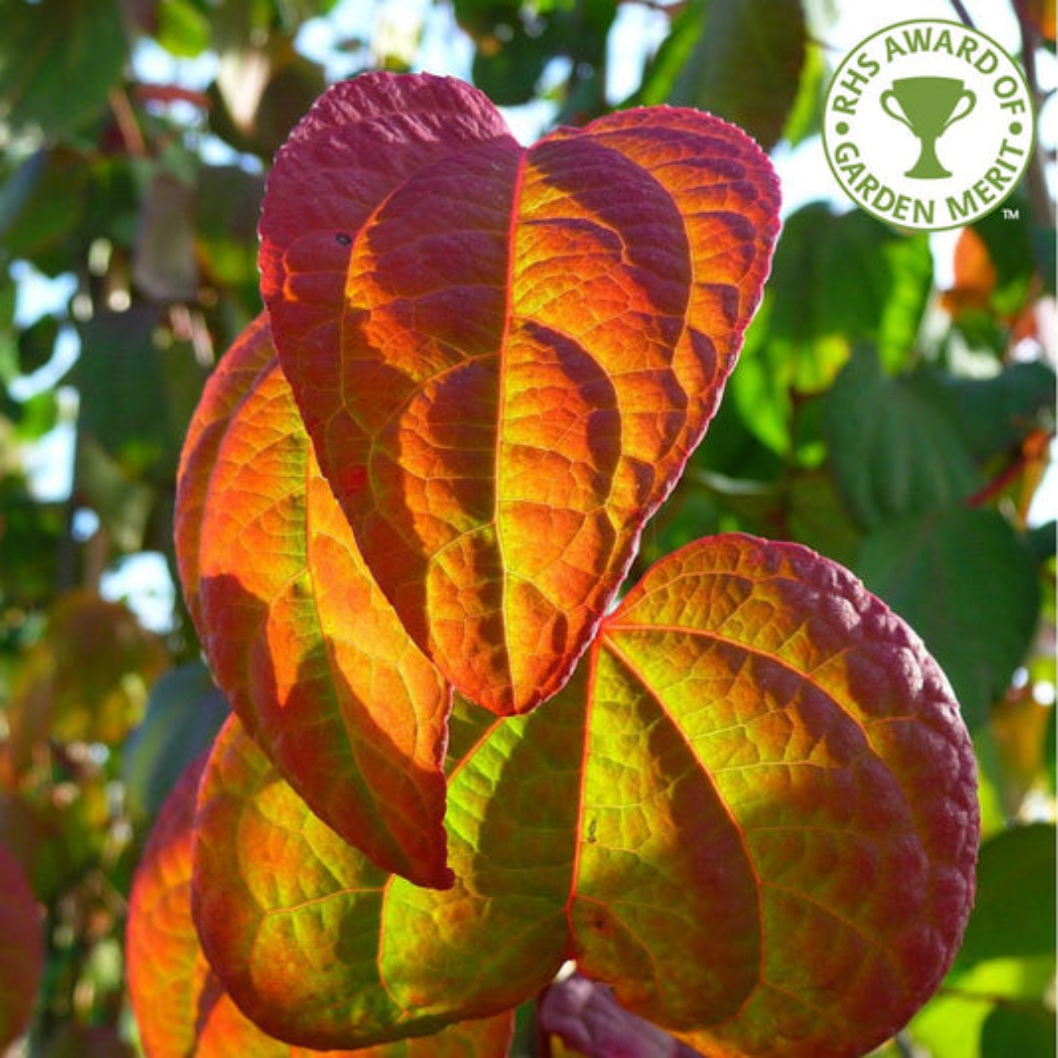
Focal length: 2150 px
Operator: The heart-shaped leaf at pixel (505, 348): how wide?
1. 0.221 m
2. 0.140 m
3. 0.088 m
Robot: 3. 0.088 m
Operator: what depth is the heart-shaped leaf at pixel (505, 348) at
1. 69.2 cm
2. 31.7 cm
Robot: 2. 31.7 cm
